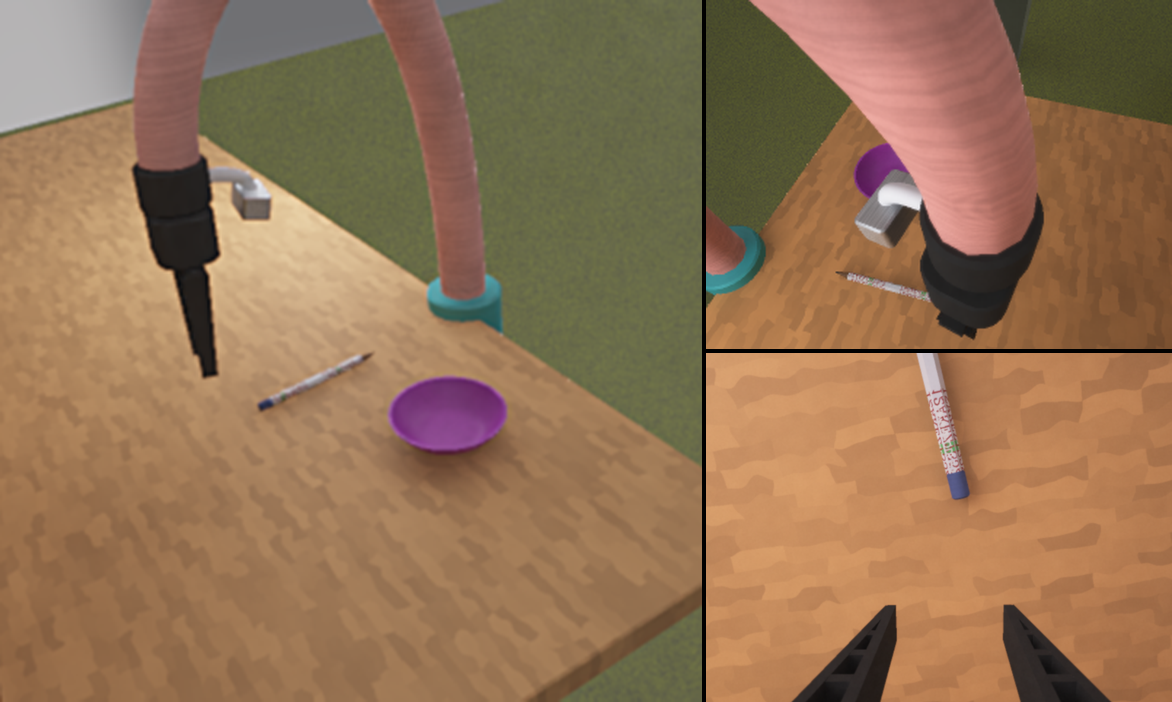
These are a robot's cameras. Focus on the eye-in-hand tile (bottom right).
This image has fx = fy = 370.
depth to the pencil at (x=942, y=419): 19.6 centimetres
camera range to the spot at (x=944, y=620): 23.3 centimetres
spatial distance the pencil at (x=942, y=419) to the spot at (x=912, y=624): 12.4 centimetres
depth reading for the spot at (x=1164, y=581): 22.7 centimetres
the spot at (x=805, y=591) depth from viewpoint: 22.8 centimetres
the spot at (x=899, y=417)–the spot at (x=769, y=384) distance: 7.1 centimetres
